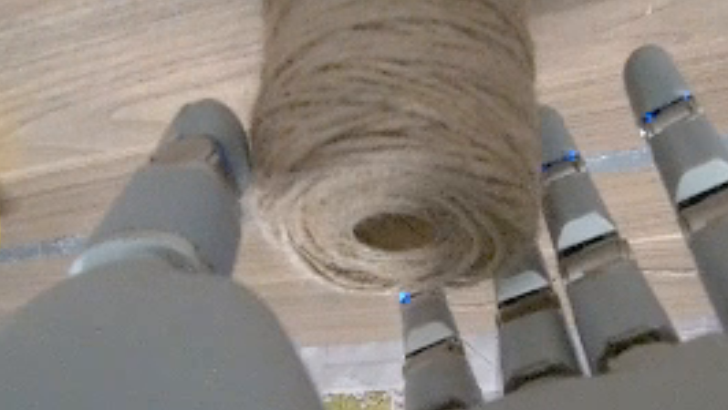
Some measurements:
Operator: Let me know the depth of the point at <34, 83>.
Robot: ~27cm.
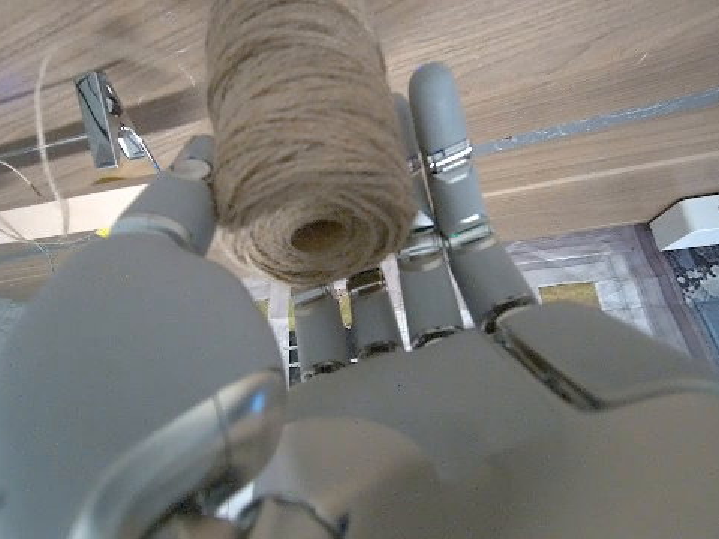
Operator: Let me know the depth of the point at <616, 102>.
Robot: ~33cm.
